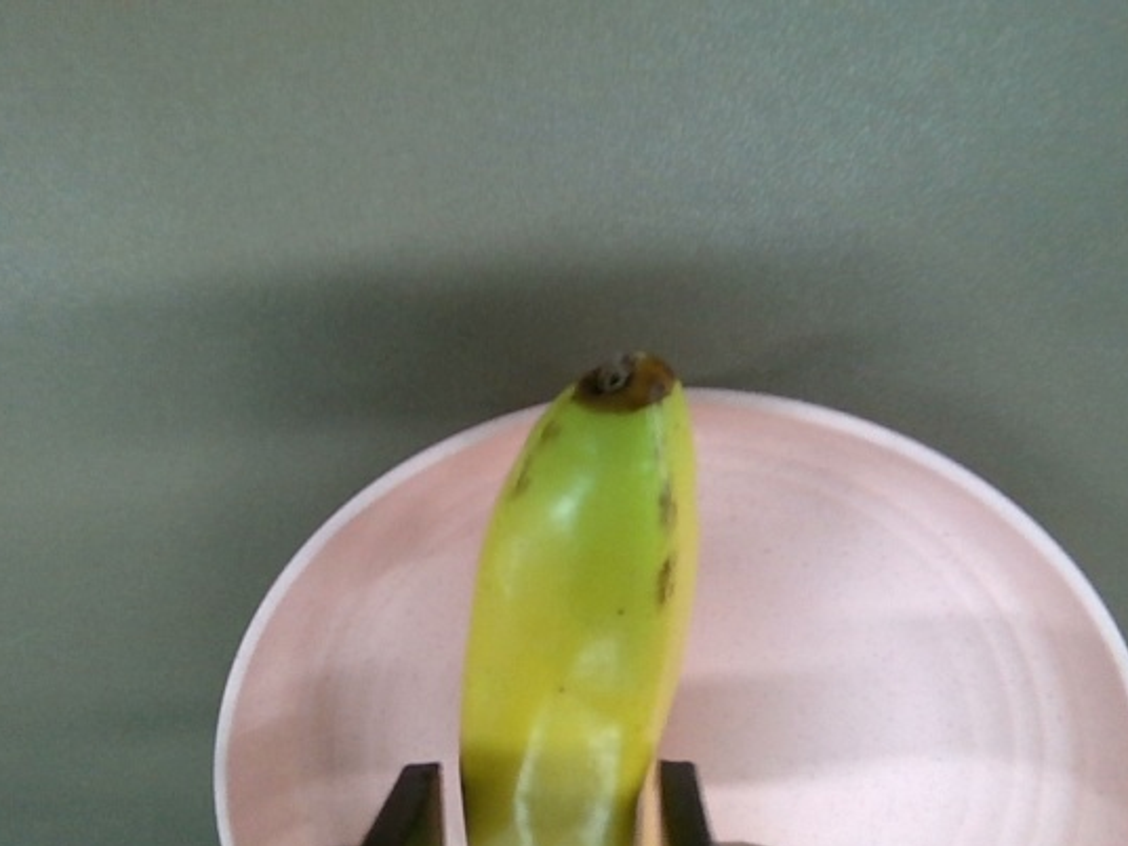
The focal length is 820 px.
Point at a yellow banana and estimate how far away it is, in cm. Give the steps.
Pixel: (579, 621)
Opposite edges: (467, 672), (674, 688)
Apparent span = sqrt((674 - 467)^2 + (688 - 672)^2) = 208 px
Physical span: about 3.7 cm
Distance from the camera = focal length * physical span / apparent span = 820 * 3.7 / 208 = 14.6 cm
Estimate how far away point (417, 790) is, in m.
0.146
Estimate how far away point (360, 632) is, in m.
0.183
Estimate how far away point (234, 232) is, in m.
0.167
